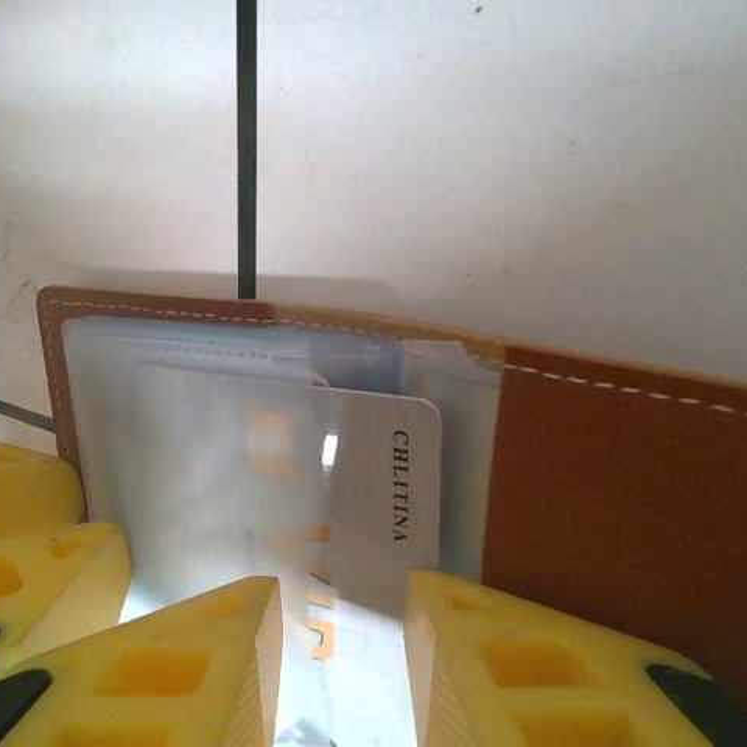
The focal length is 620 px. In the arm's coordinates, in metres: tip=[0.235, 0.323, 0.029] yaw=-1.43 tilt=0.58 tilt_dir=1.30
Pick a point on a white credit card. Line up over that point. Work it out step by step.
White credit card: pixel (307, 486)
Where the gripper would land: (355, 594)
Offset right in the picture ≈ -0.009 m
Offset up in the picture ≈ 0.016 m
Picture right, in the arm's axes = (cos(yaw), sin(yaw)) = (cos(-1.43), sin(-1.43)) = (0.140, -0.990)
Picture up, in the arm's axes = (-sin(yaw), cos(yaw)) = (0.990, 0.140)
Move = offset right · picture right + offset up · picture up = -0.009 · (0.140, -0.990) + 0.016 · (0.990, 0.140) = (0.015, 0.011) m
Target = tip + move = (0.235, 0.323) + (0.015, 0.011) = (0.250, 0.334) m
Distance to move = √(0.015² + 0.011²) = 0.019 m
Lined up to begin with (within 0.02 m)? 0.019 < 0.02, so yes
